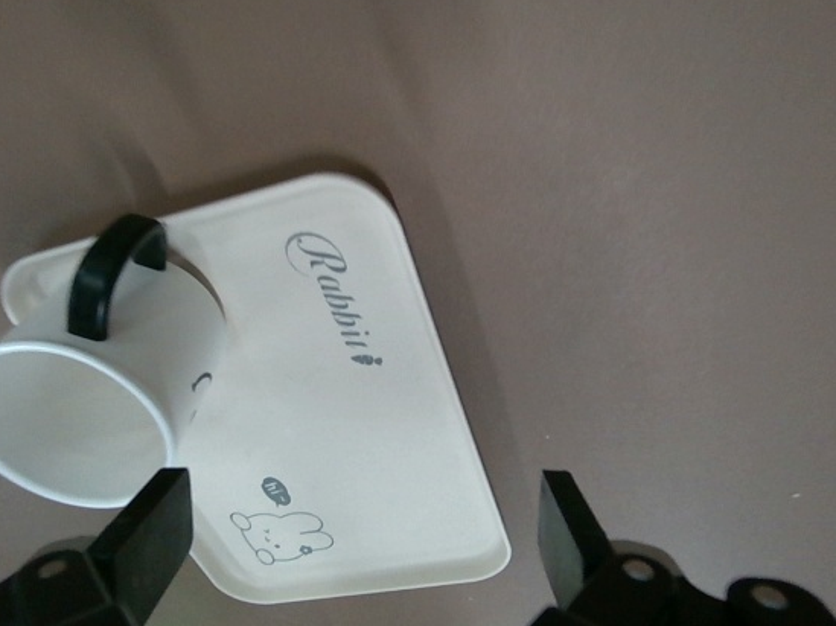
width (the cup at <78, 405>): 3 in
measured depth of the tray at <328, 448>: 14 in
